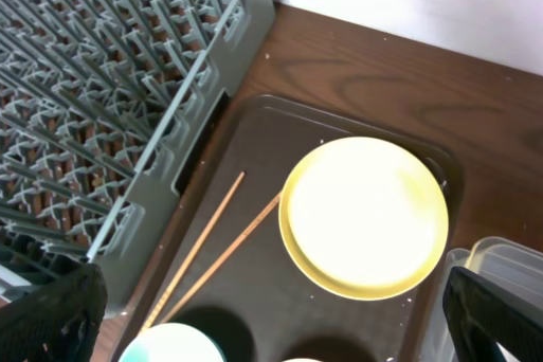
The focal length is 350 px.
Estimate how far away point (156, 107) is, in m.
0.484
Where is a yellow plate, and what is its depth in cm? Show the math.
Position in the image: (363, 209)
Edge pixels: (303, 158), (424, 279)
Span in pixels = √((424 − 303)² + (279 − 158)²) = 171 px
Physical span ≈ 18.6 cm
Depth = focal length × physical span ÷ span in pixels = 350 × 18.6 ÷ 171 = 38.1 cm
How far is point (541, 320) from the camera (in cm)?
6.5
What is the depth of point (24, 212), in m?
0.463
